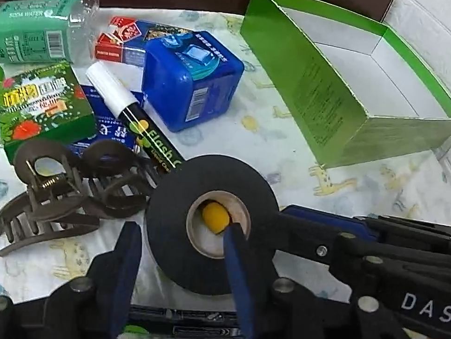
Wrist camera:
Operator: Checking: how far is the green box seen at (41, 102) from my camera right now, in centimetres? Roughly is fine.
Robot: The camera is 16cm from the green box seen at (41, 102).
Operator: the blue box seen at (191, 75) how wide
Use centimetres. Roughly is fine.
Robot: Something like 8cm.
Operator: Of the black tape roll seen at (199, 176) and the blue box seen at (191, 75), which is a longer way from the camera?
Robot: The blue box is farther.
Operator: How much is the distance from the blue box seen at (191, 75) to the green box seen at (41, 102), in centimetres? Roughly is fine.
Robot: I get 10cm.
